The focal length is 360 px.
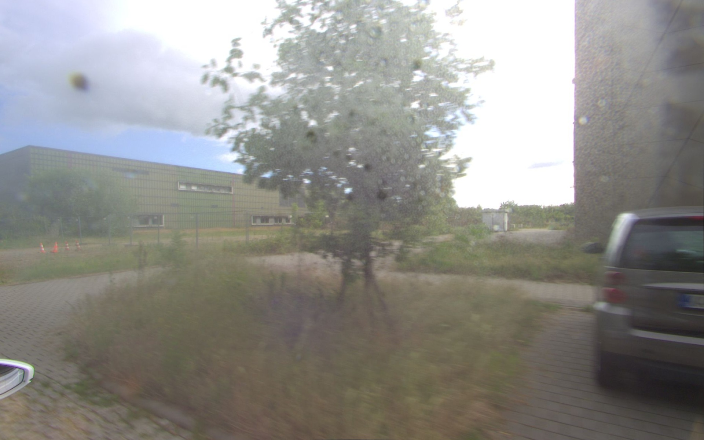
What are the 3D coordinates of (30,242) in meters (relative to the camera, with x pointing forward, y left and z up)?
(26.34, 23.52, -1.11)

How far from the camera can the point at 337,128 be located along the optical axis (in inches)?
130

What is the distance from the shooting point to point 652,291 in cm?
290

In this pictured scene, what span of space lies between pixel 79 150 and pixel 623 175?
55.7m

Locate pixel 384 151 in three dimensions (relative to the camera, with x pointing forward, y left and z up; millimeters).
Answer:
(3722, -336, 747)

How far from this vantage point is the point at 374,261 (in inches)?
190

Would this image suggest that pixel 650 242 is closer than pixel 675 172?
Yes

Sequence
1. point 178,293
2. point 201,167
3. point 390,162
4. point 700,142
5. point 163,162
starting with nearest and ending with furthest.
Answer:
1. point 390,162
2. point 178,293
3. point 700,142
4. point 163,162
5. point 201,167

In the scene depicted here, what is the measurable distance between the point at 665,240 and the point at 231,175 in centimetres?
6845

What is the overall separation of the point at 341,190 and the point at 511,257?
633 cm

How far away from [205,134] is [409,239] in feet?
8.69

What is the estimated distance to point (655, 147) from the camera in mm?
12870

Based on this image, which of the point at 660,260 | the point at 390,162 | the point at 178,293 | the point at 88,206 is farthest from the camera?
the point at 88,206

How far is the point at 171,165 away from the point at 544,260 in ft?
192

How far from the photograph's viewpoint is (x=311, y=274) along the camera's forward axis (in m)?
8.40

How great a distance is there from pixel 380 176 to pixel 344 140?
2.33 feet

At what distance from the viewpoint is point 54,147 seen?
43532 mm

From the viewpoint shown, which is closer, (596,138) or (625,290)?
(625,290)

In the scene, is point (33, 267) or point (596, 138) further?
point (596, 138)

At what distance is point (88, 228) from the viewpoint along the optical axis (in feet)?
117

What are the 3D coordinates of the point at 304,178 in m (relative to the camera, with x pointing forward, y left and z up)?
(4.72, 0.63, 0.61)

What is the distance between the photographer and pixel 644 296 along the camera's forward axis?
294 cm

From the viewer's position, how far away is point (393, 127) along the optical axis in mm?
3309
